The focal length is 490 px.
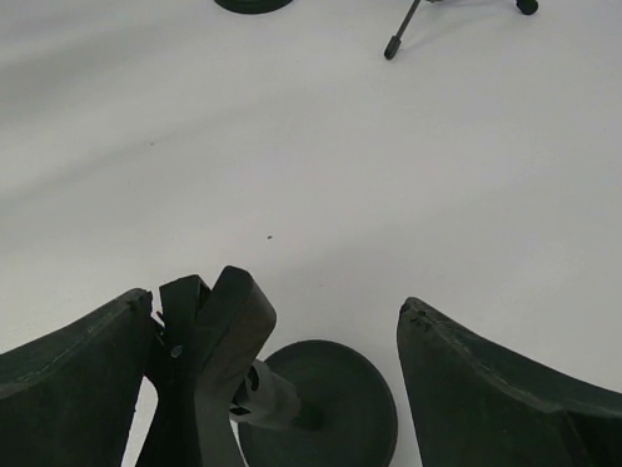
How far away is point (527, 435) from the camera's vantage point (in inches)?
2.87

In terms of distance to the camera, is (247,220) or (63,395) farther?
(247,220)

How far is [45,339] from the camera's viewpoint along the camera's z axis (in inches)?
3.92

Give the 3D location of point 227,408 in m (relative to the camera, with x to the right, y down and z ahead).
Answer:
(-0.026, 0.054, 0.148)

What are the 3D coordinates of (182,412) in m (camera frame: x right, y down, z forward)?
(-0.035, 0.049, 0.130)

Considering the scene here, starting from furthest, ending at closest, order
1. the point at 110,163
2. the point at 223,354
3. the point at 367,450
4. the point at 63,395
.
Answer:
1. the point at 110,163
2. the point at 367,450
3. the point at 223,354
4. the point at 63,395

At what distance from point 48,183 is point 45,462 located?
42.1cm

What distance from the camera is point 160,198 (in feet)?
1.43

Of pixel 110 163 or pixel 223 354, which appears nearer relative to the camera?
pixel 223 354

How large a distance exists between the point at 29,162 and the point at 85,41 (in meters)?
0.17

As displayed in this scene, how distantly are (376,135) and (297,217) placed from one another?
115 millimetres

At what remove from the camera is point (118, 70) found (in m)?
0.51

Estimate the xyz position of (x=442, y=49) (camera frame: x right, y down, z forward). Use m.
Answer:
(0.137, -0.192, 0.524)

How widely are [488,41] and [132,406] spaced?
0.53 meters

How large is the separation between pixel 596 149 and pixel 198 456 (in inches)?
18.24

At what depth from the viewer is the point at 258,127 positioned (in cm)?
47.3

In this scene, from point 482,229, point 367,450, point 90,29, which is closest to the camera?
point 367,450

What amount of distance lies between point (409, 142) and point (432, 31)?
154mm

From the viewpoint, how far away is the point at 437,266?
40.4cm

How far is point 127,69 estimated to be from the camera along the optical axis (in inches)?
20.15

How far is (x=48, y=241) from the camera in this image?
0.41 m

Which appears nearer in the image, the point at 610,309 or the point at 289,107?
the point at 610,309

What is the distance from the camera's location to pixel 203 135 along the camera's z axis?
46.8 cm
